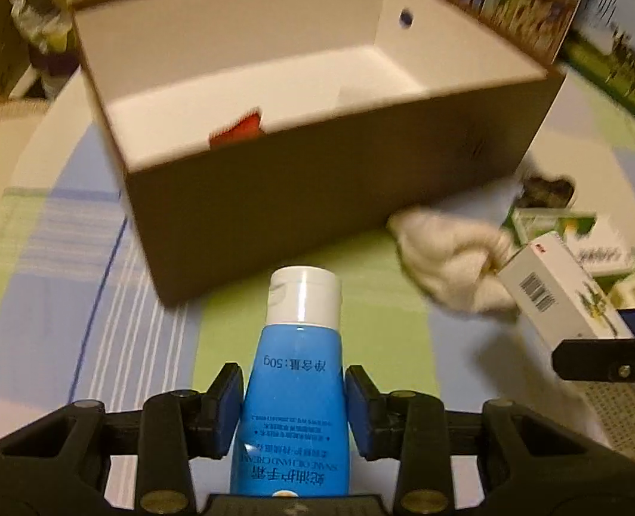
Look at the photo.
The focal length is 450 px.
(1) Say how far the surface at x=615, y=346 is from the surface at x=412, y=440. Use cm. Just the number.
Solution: 13.1
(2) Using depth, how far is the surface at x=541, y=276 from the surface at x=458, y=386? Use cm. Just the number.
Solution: 10.5
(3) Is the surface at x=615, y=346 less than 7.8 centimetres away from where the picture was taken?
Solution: No
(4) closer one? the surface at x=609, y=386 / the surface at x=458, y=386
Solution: surface at x=609, y=386
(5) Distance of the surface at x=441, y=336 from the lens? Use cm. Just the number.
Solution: 28.7
